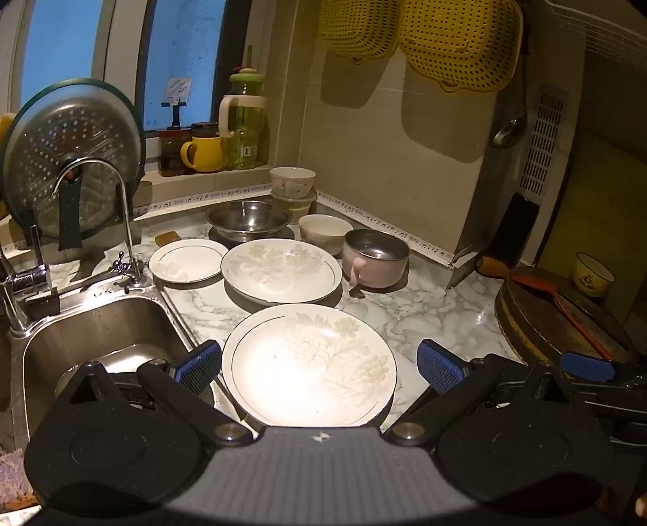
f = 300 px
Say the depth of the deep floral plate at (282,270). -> About 0.556 meters.
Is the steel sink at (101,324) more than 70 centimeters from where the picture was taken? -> No.
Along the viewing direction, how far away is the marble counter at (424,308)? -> About 0.515 meters.
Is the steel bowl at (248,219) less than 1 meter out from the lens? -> Yes.
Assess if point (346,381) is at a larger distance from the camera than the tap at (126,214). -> No.
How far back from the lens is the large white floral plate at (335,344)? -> About 0.399 meters.
